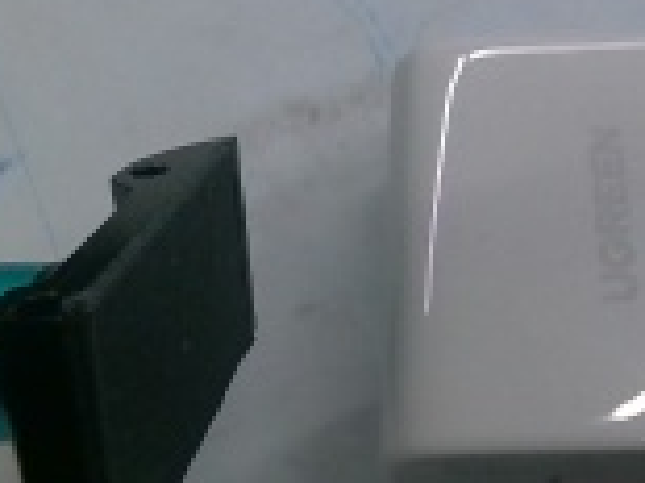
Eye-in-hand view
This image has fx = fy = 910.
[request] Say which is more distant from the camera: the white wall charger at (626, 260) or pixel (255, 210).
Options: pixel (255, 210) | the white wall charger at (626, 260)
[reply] pixel (255, 210)
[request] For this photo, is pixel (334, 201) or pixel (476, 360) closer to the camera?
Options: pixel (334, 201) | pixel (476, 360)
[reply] pixel (476, 360)
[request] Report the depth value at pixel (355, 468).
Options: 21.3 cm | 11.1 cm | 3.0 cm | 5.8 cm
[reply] 11.1 cm
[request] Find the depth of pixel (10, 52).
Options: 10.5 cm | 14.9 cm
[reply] 14.9 cm
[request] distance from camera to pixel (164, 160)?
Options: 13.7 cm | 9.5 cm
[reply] 9.5 cm
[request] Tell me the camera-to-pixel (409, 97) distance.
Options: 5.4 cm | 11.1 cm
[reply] 11.1 cm
